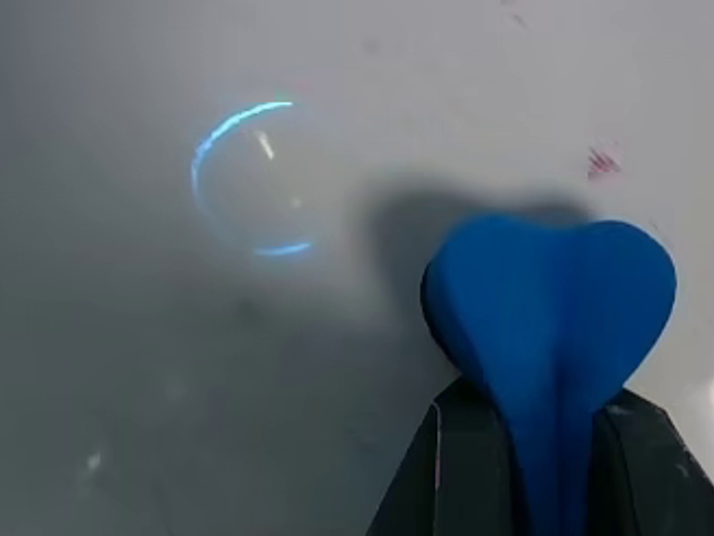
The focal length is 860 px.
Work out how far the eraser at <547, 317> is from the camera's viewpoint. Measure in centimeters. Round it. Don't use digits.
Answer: eleven centimetres
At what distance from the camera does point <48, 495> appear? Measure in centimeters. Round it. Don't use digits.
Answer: thirteen centimetres
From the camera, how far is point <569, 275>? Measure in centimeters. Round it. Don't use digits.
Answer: eleven centimetres
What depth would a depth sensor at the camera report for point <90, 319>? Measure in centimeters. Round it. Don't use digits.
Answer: thirteen centimetres
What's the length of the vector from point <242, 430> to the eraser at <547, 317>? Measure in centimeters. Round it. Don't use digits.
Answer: five centimetres
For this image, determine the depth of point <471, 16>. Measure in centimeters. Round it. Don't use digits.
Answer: twelve centimetres
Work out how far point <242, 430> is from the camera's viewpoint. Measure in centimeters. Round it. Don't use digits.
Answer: twelve centimetres
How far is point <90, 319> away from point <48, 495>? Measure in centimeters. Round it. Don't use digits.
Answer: three centimetres
